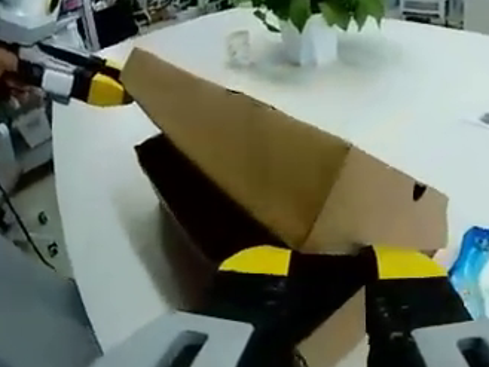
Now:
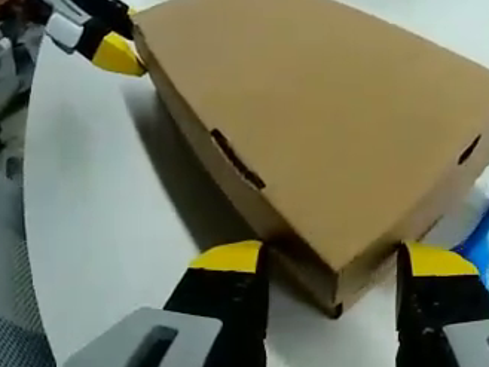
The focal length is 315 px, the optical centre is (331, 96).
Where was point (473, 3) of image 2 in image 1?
[440, 73]
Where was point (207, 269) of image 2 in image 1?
on the gripper
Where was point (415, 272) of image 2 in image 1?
on the gripper
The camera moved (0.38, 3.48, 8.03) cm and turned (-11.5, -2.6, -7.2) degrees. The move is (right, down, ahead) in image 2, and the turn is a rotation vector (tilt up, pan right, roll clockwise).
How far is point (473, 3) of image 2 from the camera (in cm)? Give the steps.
In image 1: (440, 73)
Lens distortion: too large to triangulate
Estimated depth: about 57.1 cm
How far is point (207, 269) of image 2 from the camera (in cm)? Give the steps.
In image 1: it moves with the camera, so can't triangulate
Estimated depth: about 8.3 cm
